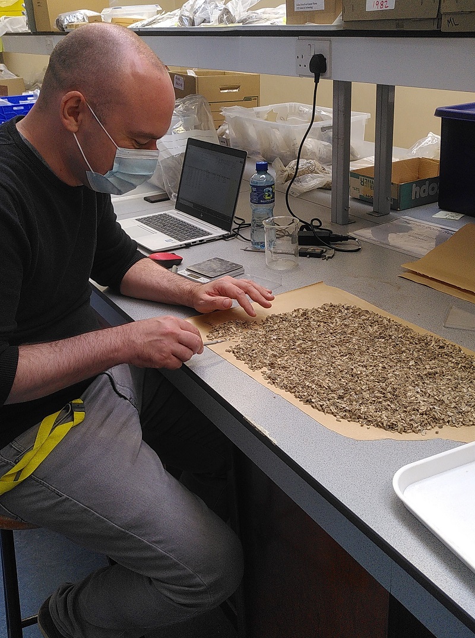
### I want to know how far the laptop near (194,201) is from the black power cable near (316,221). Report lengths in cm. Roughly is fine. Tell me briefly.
Roughly 30 cm in a straight line.

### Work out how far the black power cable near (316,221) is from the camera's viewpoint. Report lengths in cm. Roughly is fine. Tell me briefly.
Somewhere near 206 cm.

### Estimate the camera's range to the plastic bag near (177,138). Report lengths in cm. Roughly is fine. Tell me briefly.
Depth: 234 cm.

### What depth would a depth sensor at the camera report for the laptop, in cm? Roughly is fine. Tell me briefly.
Roughly 212 cm.

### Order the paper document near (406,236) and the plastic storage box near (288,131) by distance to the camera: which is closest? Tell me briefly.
Looks like the paper document.

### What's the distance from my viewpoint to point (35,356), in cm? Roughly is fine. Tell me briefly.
Looks like 148 cm.

